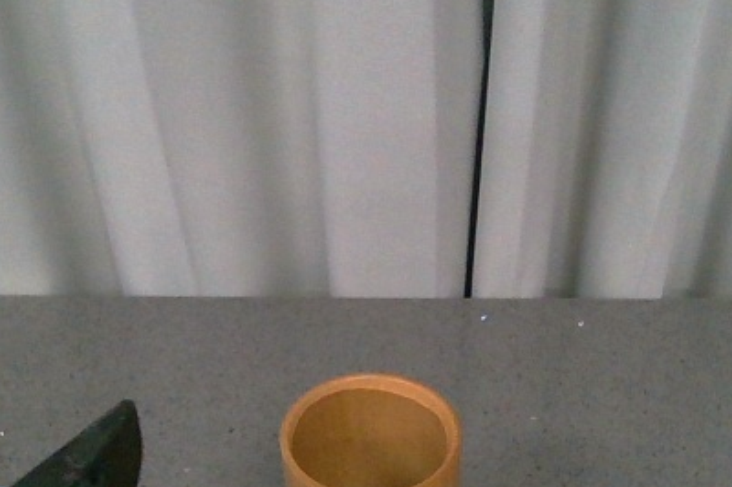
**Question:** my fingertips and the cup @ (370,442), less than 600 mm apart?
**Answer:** yes

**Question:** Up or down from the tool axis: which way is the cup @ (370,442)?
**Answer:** down

